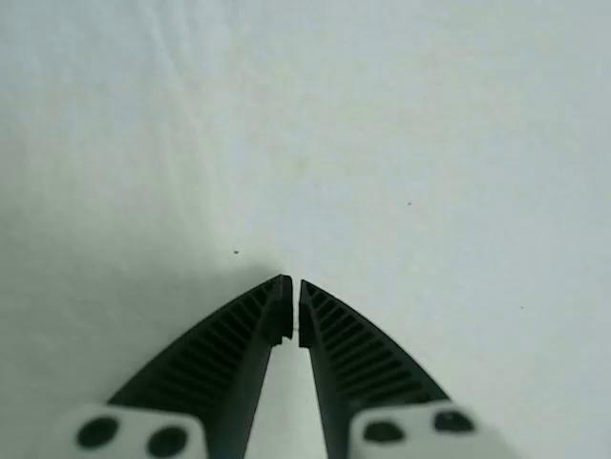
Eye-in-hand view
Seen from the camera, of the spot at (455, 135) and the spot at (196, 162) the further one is the spot at (455, 135).
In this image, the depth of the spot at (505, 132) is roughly 6 inches.
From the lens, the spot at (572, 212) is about 6 inches away.
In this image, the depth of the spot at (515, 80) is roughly 6 inches.
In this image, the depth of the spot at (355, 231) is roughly 5 inches.
